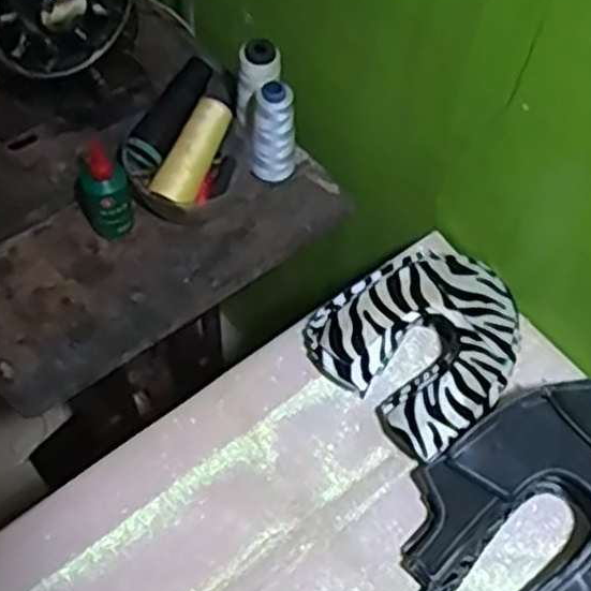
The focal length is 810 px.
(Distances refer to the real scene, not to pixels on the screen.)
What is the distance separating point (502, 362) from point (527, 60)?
250 mm

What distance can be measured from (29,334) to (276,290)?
60.0cm

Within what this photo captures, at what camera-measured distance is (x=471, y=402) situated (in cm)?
68.7

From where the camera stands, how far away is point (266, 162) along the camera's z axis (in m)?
0.852

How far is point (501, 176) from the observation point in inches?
28.14

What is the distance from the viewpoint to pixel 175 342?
1.372 metres

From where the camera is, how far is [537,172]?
674mm

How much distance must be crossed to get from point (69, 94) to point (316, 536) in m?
0.535

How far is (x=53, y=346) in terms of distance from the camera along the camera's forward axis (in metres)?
0.760

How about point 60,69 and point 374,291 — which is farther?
point 60,69

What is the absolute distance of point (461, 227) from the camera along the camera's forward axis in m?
0.797

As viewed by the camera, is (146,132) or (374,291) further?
(146,132)

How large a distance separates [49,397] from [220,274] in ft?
0.644

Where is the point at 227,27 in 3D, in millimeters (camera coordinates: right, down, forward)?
(-77, -313, 972)

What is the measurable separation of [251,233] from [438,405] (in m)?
0.273

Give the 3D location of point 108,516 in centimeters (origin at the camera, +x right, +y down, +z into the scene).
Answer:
(-15.3, 18.3, 67.3)

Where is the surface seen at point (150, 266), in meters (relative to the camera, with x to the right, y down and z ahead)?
(-0.140, -0.027, 0.809)

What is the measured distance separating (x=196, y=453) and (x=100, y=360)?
5.35 inches

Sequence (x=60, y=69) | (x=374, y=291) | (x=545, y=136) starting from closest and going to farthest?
(x=545, y=136), (x=374, y=291), (x=60, y=69)

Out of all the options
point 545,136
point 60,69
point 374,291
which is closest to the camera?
point 545,136

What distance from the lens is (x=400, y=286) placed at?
0.713m

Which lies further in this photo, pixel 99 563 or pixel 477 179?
pixel 477 179

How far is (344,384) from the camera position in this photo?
0.730 meters
